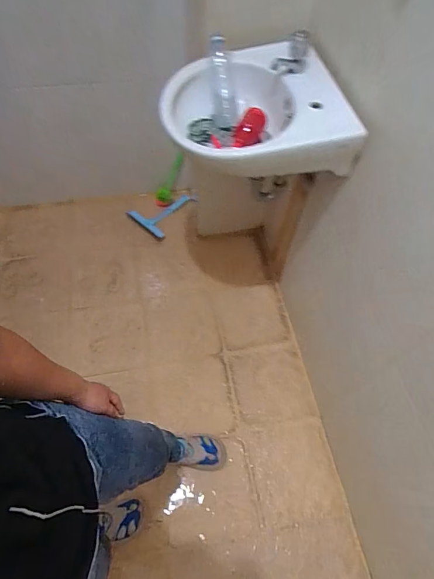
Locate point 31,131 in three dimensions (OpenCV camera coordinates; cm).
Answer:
(-88.8, -75.4, 178.4)

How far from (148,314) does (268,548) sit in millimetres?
888

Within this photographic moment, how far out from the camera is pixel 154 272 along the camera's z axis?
161.0cm

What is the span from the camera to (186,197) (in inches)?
69.69

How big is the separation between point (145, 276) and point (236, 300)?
0.397m

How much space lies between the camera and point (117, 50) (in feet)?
4.231

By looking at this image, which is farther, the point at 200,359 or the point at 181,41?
the point at 200,359

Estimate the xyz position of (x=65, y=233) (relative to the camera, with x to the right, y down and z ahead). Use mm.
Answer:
(-663, -248, 1637)

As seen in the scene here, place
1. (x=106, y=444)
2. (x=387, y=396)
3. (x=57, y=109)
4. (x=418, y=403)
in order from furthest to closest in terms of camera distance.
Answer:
(x=57, y=109) → (x=387, y=396) → (x=418, y=403) → (x=106, y=444)

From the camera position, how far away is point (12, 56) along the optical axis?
1466 millimetres

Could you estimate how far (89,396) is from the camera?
0.624 m

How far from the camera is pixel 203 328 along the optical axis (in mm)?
1484

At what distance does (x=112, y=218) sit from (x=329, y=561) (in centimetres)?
152.7

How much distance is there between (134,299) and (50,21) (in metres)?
1.016

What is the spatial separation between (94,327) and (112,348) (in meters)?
0.117

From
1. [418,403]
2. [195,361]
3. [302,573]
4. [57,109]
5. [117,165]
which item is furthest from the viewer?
[117,165]

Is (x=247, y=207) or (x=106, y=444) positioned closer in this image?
(x=106, y=444)

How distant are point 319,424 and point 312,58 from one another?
112.0 centimetres

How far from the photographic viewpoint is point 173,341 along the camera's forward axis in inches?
57.11

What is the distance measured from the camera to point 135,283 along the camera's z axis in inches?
62.10

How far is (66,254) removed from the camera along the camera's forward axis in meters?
1.601

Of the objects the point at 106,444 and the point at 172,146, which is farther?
the point at 172,146

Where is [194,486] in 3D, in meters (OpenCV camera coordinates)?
(-0.073, 0.640, 1.214)
